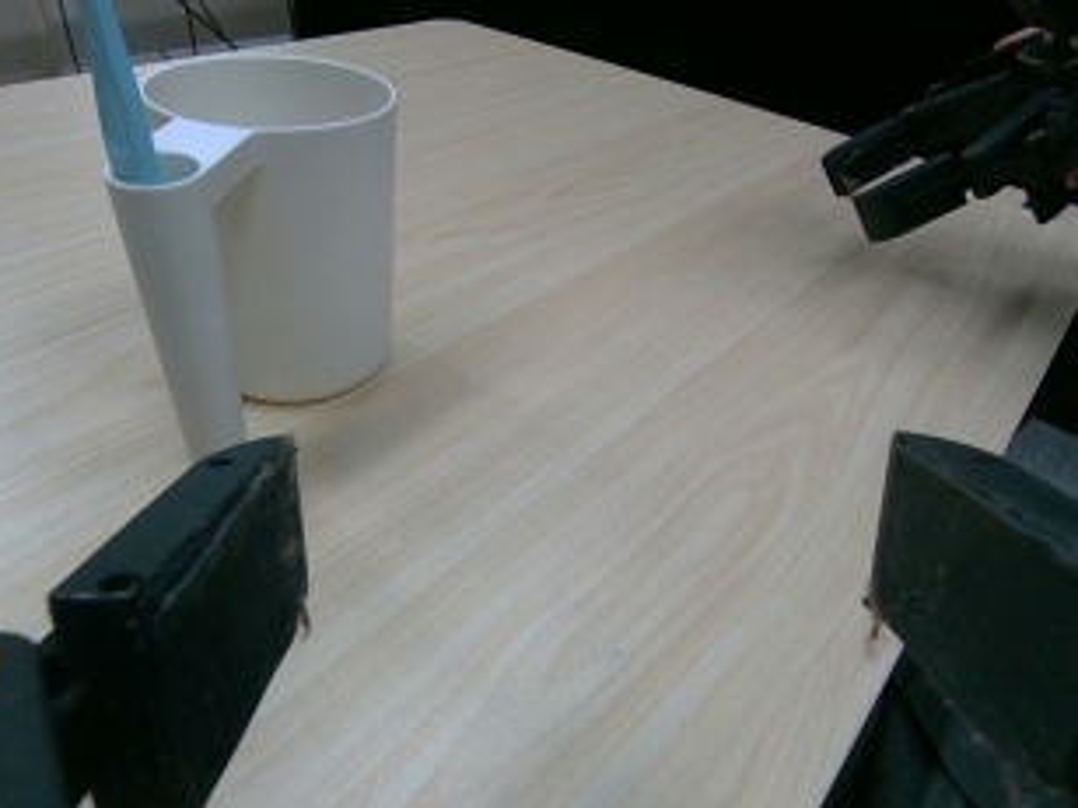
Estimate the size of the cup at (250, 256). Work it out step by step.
Real size ~ 11.5 cm
Edge pixels: (250, 54), (250, 397)
Size in pixels = 397 - 54 = 343 px
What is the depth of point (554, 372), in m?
0.294
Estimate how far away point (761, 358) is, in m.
0.317
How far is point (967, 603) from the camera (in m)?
0.079
